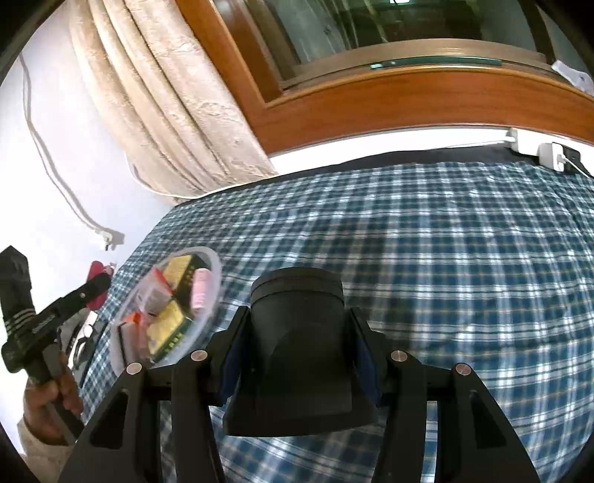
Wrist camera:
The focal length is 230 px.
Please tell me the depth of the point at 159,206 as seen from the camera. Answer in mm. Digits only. 690
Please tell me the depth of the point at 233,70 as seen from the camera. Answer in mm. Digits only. 352
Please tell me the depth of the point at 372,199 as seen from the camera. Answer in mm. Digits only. 312
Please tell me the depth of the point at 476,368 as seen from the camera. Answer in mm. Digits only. 113
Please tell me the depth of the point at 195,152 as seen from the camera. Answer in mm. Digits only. 501
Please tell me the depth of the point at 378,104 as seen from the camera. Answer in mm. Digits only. 331
